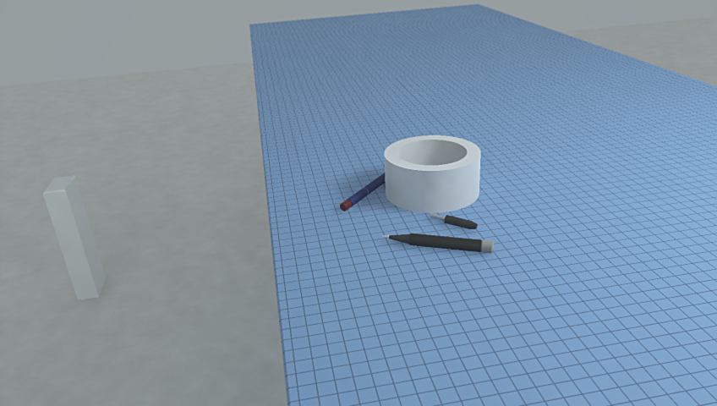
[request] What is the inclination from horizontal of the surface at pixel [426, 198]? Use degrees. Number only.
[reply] 90
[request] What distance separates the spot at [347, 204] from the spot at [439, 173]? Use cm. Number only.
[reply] 10.4
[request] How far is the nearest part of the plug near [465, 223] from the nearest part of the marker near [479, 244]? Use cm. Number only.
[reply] 3.0
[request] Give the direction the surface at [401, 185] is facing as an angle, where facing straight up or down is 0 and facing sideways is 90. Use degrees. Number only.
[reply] 90
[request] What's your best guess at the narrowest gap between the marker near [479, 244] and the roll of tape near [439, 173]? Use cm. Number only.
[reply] 6.1
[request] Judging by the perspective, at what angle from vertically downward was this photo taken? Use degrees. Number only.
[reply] 64
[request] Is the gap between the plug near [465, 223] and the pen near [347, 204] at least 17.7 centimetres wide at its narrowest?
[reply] No.
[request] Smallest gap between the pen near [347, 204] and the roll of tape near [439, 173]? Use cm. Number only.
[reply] 0.5
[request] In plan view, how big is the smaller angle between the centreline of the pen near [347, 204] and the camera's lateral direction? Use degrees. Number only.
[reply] 57
